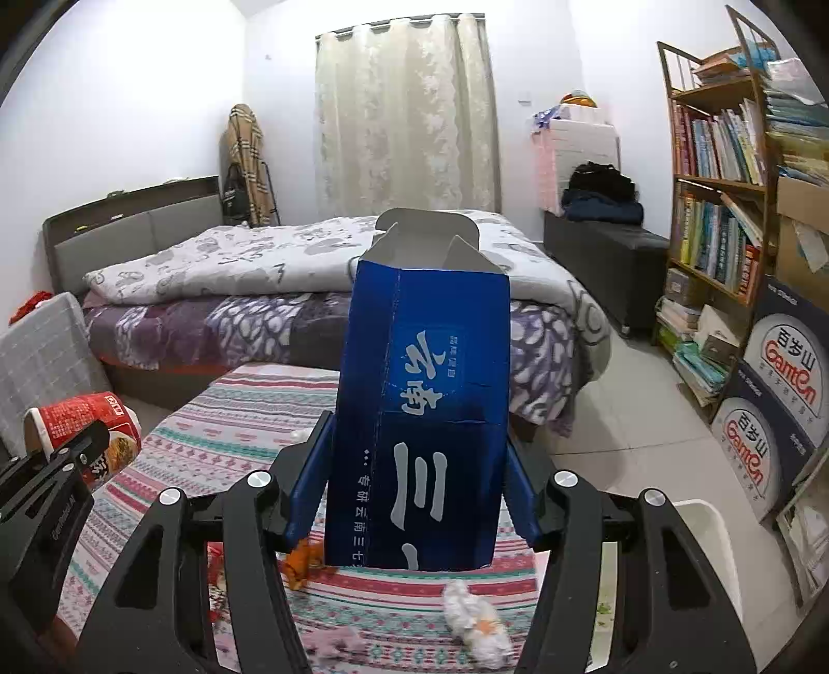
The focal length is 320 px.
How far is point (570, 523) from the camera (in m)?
0.06
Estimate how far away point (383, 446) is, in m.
0.09
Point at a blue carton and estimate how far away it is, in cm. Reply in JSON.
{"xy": [415, 485], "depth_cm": 9.0}
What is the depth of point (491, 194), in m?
2.23
